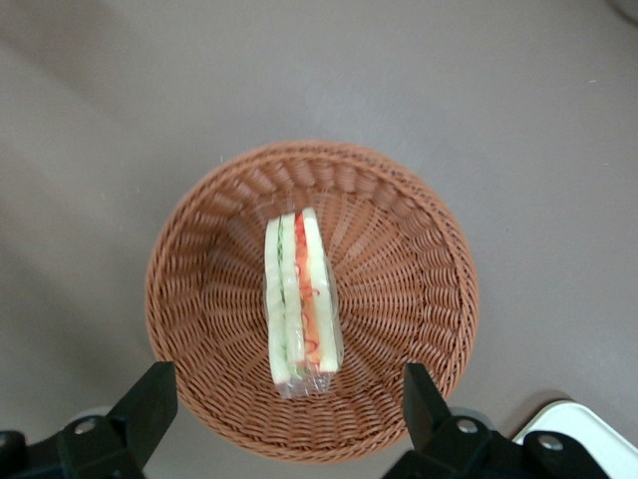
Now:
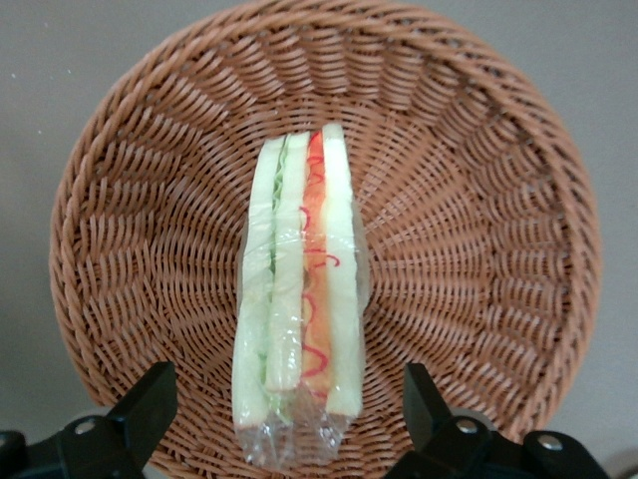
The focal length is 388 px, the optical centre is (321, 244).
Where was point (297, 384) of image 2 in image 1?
[303, 358]
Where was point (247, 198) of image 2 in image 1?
[261, 257]
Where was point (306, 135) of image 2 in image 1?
[293, 216]
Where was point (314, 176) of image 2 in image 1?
[300, 242]
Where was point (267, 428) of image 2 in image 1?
[291, 382]
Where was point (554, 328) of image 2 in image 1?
[457, 315]
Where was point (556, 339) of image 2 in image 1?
[459, 322]
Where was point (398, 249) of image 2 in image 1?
[359, 278]
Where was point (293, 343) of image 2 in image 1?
[299, 338]
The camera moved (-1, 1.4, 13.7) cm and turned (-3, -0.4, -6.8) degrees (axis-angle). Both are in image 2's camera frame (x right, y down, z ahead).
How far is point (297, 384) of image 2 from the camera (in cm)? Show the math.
Match in image 1: (303, 358)
Lens distortion: small
Corrected for the turn = (303, 358) rotated by (3, 0.4, 6.8) degrees = (294, 334)
Disparity in y = 334 - 384 = -50 px
Pixels from centre = 334 - 244 = 90 px
Depth = (focal length × move down - pixels from centre × move ahead) / disparity = (388 × 1.4 - 90 × 13.7) / (-50) = (543.2 - 1233) / (-50) = -689.8 / (-50) = 13.8 cm
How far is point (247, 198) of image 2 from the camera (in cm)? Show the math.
Match in image 1: (261, 257)
Lens distortion: small
Corrected for the turn = (261, 257) rotated by (3, 0.4, 6.8) degrees = (264, 230)
Disparity in y = 230 - 198 = 32 px
Pixels from centre = 230 - 244 = -14 px
Depth = (focal length × move down - pixels from centre × move ahead) / disparity = (388 × 1.4 - (-14) × 13.7) / 32 = (543.2 - (-191.8)) / 32 = 735 / 32 = 23.0 cm
